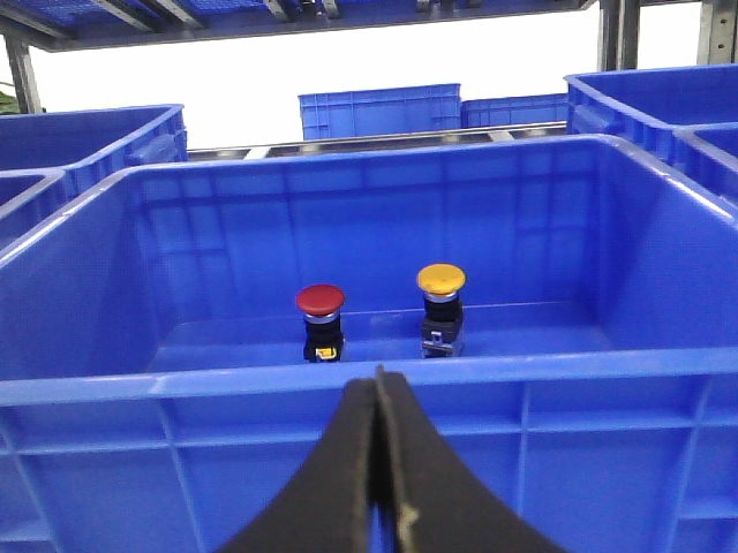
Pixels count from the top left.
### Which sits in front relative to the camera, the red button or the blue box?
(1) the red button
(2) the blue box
(2) the blue box

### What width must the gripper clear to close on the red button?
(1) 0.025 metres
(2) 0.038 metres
(2) 0.038 metres

